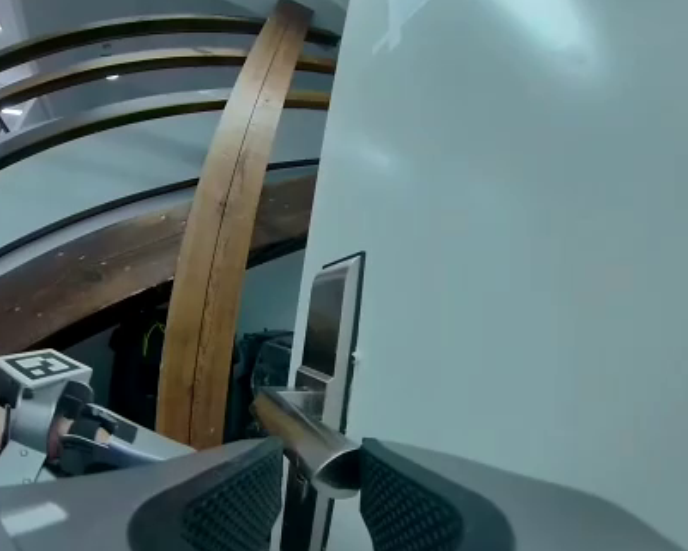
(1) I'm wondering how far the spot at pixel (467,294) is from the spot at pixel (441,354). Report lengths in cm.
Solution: I'd say 3.5 cm.
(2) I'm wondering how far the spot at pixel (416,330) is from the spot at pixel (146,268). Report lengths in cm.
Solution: I'd say 69.8 cm.
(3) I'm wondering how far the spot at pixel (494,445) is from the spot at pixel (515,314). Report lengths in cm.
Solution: I'd say 6.0 cm.
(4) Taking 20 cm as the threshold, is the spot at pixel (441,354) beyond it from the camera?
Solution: no
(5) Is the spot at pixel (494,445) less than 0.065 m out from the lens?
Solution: no
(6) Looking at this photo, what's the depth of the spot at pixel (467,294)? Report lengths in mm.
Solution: The depth is 129 mm.
